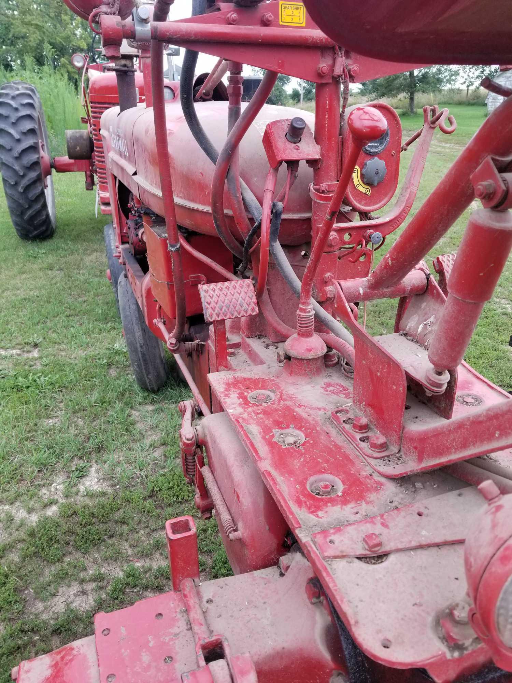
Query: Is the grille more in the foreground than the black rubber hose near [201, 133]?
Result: nope
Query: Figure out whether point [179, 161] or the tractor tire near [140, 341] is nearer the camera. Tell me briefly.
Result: Should be point [179, 161].
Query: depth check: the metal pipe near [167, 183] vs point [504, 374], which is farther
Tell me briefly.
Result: Point [504, 374] is further away.
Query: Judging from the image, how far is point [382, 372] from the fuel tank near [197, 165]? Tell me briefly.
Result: Somewhere around 2.9 feet.
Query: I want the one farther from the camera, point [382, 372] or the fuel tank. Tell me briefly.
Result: It's the fuel tank.
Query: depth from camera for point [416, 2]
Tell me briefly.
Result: About 4.7 feet from the camera.
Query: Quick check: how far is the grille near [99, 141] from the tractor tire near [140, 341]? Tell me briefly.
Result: 5.5 feet or so.
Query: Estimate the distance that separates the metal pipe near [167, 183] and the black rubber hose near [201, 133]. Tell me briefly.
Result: That's roughly 0.7 feet.
